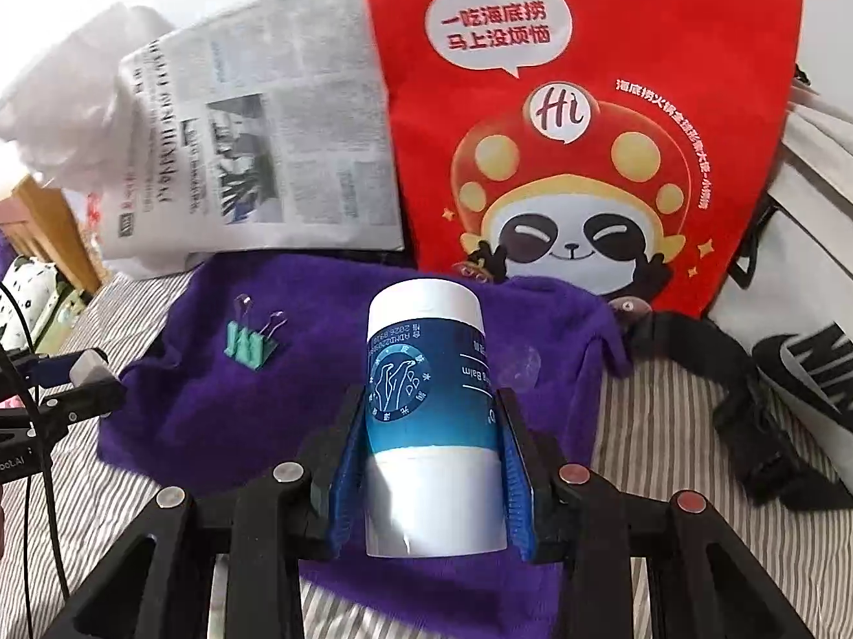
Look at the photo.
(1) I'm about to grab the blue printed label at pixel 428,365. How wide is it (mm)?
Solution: 31 millimetres
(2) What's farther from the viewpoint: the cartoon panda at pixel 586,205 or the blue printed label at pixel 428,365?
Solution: I'd go with the cartoon panda.
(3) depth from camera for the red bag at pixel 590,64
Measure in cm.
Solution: The red bag at pixel 590,64 sits about 16.1 centimetres away.
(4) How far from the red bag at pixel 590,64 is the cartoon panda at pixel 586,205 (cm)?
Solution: Around 8.2 centimetres.
